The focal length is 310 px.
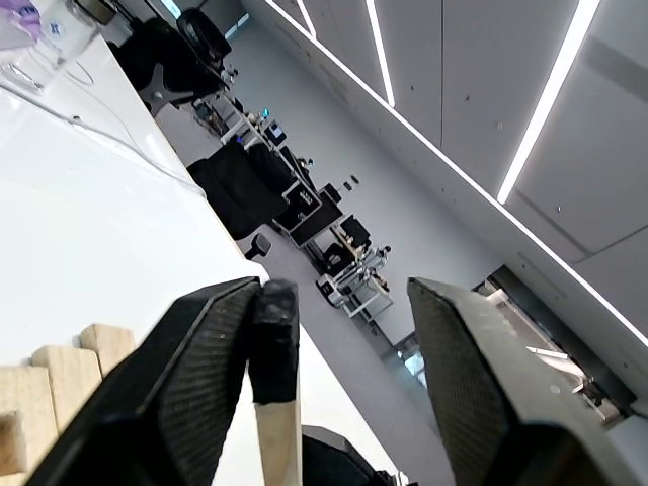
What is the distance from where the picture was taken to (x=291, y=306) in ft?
0.283

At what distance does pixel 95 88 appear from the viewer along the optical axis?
2.299ft

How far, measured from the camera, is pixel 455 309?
69mm

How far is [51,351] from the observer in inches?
8.79

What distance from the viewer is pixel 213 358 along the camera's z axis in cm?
6.8

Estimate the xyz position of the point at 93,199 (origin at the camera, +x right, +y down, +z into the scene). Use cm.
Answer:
(-32.7, -8.9, 42.4)

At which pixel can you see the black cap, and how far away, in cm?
[274, 330], 7.9 cm

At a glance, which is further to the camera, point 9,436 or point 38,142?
point 38,142

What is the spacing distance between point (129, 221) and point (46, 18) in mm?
316

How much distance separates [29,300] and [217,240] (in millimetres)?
420

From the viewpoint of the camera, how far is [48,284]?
0.933 ft

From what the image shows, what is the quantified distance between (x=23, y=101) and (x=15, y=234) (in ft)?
0.967

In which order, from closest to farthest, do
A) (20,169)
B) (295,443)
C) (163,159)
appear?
(295,443) < (20,169) < (163,159)

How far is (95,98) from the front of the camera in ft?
2.163

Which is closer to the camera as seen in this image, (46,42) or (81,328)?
(81,328)

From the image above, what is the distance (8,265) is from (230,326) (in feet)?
1.042

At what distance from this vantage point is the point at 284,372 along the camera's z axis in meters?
0.079

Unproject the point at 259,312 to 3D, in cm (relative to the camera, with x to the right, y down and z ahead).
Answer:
(-1.9, 1.3, 8.4)
